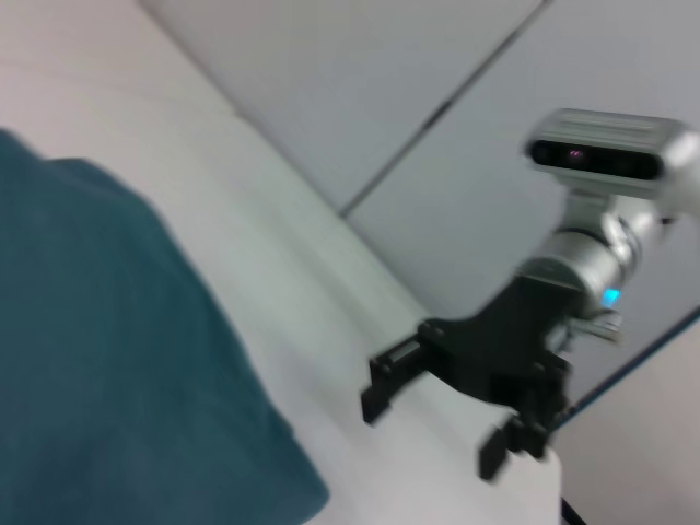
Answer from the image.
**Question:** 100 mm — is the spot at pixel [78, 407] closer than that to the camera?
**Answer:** no

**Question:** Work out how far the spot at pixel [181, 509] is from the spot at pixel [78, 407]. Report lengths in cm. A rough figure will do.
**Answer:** 7 cm

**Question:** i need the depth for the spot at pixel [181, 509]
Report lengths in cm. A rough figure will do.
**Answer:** 31 cm

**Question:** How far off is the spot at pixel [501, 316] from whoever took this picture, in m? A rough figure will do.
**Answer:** 0.38 m

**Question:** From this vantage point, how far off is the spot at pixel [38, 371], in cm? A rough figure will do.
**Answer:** 31 cm

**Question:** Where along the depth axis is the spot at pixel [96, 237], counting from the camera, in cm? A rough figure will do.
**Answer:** 42 cm

